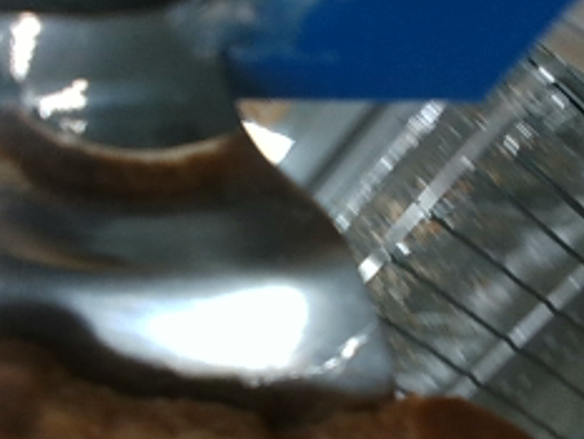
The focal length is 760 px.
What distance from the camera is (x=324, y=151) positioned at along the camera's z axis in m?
0.281

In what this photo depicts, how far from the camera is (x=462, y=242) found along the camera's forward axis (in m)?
0.297

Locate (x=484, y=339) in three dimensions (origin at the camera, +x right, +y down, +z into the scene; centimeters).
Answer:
(8.2, 5.1, 32.4)

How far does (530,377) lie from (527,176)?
98mm

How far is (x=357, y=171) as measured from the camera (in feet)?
0.899

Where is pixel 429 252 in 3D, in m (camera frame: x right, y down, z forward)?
(0.054, 0.013, 0.298)

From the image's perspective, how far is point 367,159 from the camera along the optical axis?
27.2cm

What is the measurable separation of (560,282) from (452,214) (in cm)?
6.0

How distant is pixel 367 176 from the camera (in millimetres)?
272

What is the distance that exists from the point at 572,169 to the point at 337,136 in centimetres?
9.0

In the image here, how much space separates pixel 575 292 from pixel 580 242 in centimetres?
2.4

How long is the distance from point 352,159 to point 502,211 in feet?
0.210

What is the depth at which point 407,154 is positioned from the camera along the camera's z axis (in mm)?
271

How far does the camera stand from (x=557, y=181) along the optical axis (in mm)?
290

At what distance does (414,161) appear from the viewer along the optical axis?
27.3cm

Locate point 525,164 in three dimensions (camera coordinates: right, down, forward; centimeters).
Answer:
(8.6, -2.0, 28.4)

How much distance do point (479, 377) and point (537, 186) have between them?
9.2 centimetres

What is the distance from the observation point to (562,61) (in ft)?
0.726
